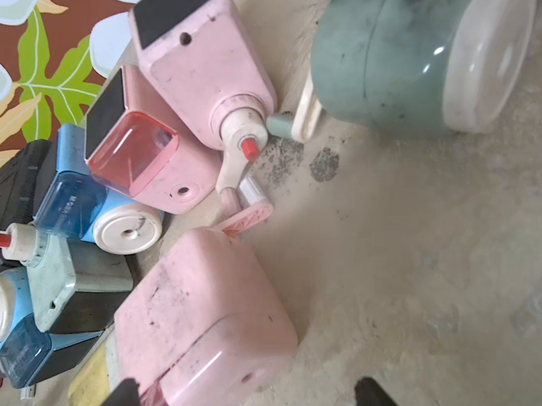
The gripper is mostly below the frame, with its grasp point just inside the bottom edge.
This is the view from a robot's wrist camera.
Input: Give me the range from the camera to the pink sharpener located at column 199, row 320. In millimetres, please. Digits only.
Output: 136
Input: How far do I shift left or right to line up with the pink sharpener located at column 199, row 320 (millimetres)? Digits only. Count right as positive.
Output: -20
